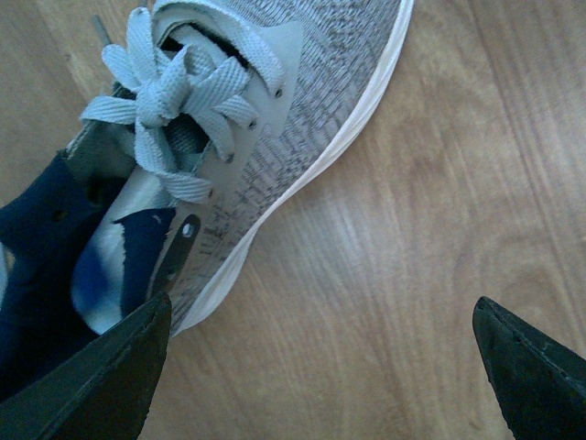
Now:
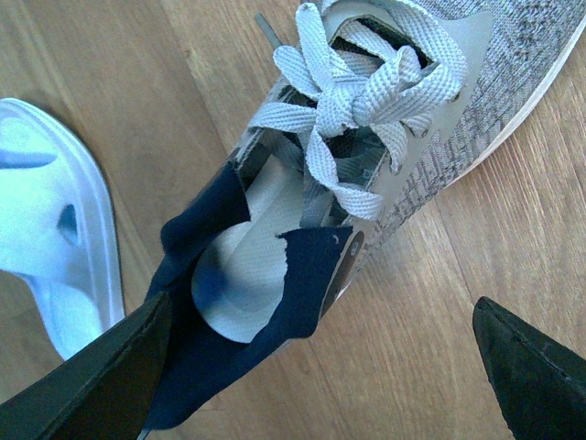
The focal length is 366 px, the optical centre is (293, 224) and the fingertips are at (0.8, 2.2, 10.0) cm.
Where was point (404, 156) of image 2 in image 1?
[230, 145]
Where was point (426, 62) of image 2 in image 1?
[243, 63]
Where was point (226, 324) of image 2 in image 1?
[104, 322]
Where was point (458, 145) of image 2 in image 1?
[295, 138]
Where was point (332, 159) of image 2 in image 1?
[159, 148]
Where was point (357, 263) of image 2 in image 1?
[204, 248]
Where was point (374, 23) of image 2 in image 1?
[203, 28]
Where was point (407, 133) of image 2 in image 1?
[230, 125]
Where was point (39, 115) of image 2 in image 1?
out of view
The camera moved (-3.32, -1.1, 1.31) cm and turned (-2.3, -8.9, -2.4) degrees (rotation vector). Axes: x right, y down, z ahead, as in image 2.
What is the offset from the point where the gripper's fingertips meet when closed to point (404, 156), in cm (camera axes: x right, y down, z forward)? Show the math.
Match in image 1: (230, 145)
Lens distortion: small
Corrected for the turn = (230, 145) rotated by (2.3, 8.9, 2.4) degrees = (291, 129)
Shift in x = 291 - 404 = -113 px
Pixels from centre = 291 - 293 = -2 px
Depth = (focal length * move right - pixels from centre * move ahead) / shift = (366 * (-3.32) - (-2) * 1.31) / (-113) = (-1215.12 - (-2.62)) / (-113) = -1212.5 / (-113) = 10.7 cm
Right of the camera = (x - centre x) * depth / focal length = (404 - 293) * 10.7 / 366 = 3.2 cm
Down from the camera = (y - centre y) * depth / focal length = (156 - 224) * 10.7 / 366 = -2.0 cm
From the fingertips = (right, down, depth) - fingertips = (3.2, -2.0, 10.7) - (0.8, 2.2, 10.0) = (2.4, -4.2, 0.7) cm
Is that point where the fingertips would close? no
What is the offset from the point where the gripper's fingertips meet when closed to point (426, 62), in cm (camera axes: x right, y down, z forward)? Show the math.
Match in image 1: (243, 63)
Lens distortion: small
Corrected for the turn = (243, 63) rotated by (2.3, 8.9, 2.4) degrees = (307, 46)
Shift in x = 307 - 426 = -119 px
Pixels from centre = 307 - 293 = 14 px
Depth = (focal length * move right - pixels from centre * move ahead) / shift = (366 * (-3.32) - 14 * 1.31) / (-119) = (-1215.12 - 18.34) / (-119) = -1233.46 / (-119) = 10.4 cm
Right of the camera = (x - centre x) * depth / focal length = (426 - 293) * 10.4 / 366 = 3.8 cm
Down from the camera = (y - centre y) * depth / focal length = (62 - 224) * 10.4 / 366 = -4.6 cm
From the fingertips = (right, down, depth) - fingertips = (3.8, -4.6, 10.4) - (0.8, 2.2, 10.0) = (3.0, -6.8, 0.4) cm
Is that point where the fingertips would close? no
